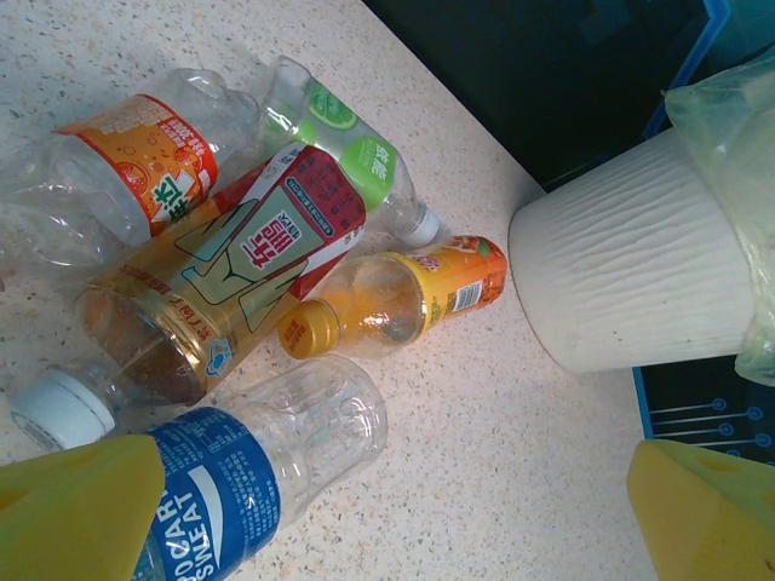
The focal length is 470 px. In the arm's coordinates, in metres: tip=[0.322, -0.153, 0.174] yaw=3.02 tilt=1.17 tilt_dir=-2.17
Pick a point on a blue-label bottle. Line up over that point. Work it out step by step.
Blue-label bottle: pixel (229, 485)
Where the gripper would land: (171, 488)
Offset right in the image ≈ 0.020 m
Offset up in the image ≈ 0.002 m
Image right, in the arm's axes = (cos(yaw), sin(yaw)) = (cos(3.02), sin(3.02)) = (-0.993, 0.121)
Image up, in the arm's axes = (-sin(yaw), cos(yaw)) = (-0.121, -0.993)
Move = offset right × image right + offset up × image up = 0.020 × (-0.993, 0.121) + 0.002 × (-0.121, -0.993) = (-0.020, 0.000) m
New position = tip + move = (0.322, -0.153) + (-0.020, 0.000) = (0.302, -0.153) m
Distance to move = √((-0.020)² + 0.000²) = 0.02000 m
Already lined up (within 0.02 m)? 0.02000 ≥ 0.02, so no
